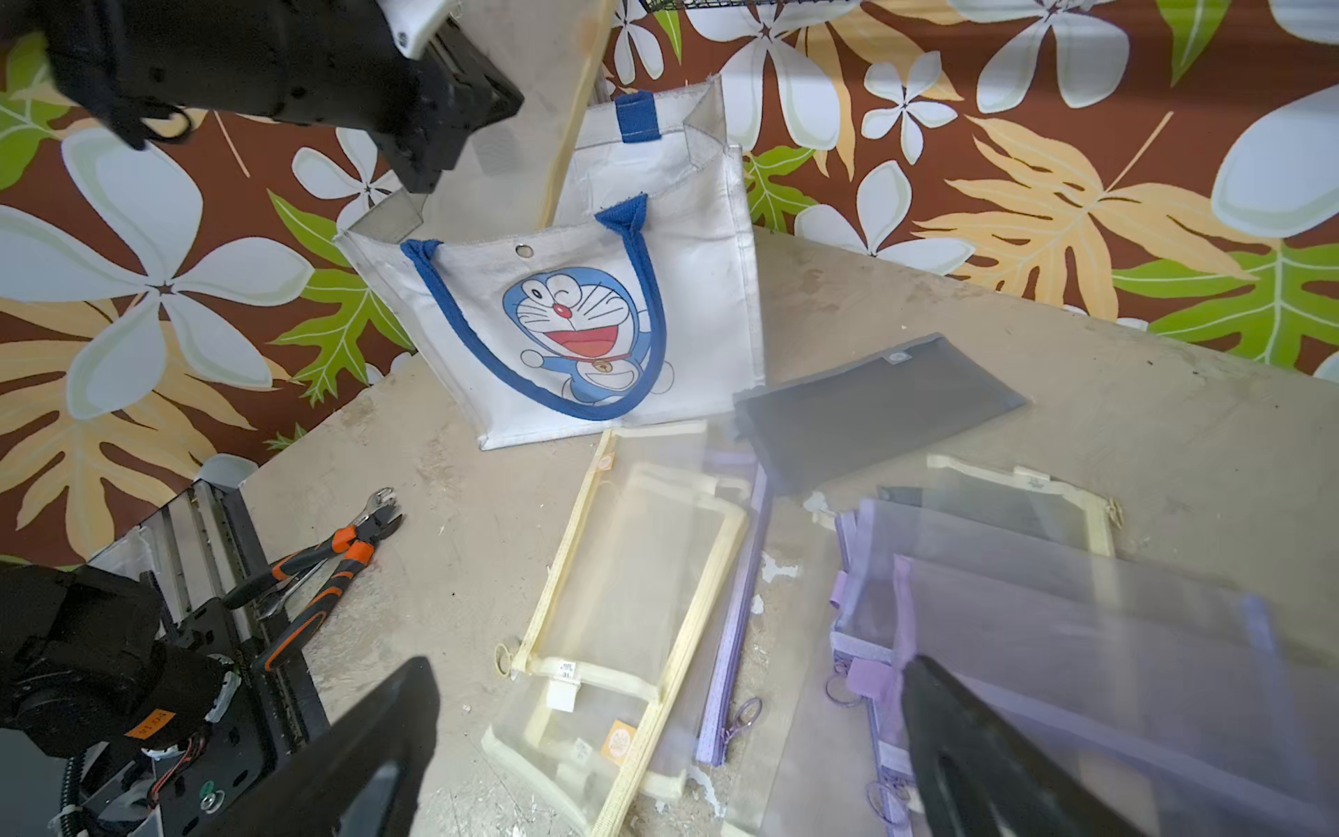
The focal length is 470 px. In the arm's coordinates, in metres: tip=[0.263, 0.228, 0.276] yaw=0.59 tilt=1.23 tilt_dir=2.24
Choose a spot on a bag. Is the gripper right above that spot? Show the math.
Bag: at (653, 217)
Spot straight below the gripper: (754, 827)
Offset right in the picture ≈ -0.021 m
Offset up in the picture ≈ 0.280 m
Picture right, in the arm's axes = (cos(yaw), sin(yaw)) = (cos(0.59), sin(0.59)) = (0.831, 0.556)
Picture up, in the arm's axes = (-sin(yaw), cos(yaw)) = (-0.556, 0.831)
Move = offset right · picture right + offset up · picture up = -0.021 · (0.831, 0.556) + 0.280 · (-0.556, 0.831) = (-0.173, 0.221) m
Goal = tip + move = (0.263, 0.228) + (-0.173, 0.221) = (0.090, 0.449) m
Length of the move = √((-0.173)² + 0.221²) = 0.281 m
Lined up (within 0.02 m)? 0.281 ≥ 0.02, so no
